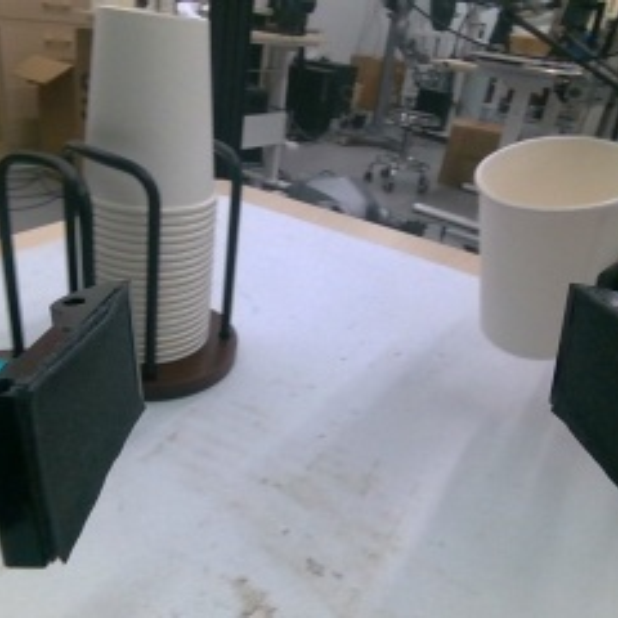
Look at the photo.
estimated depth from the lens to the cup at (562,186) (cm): 28.2
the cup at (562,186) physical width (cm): 6.1
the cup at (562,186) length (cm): 10.8
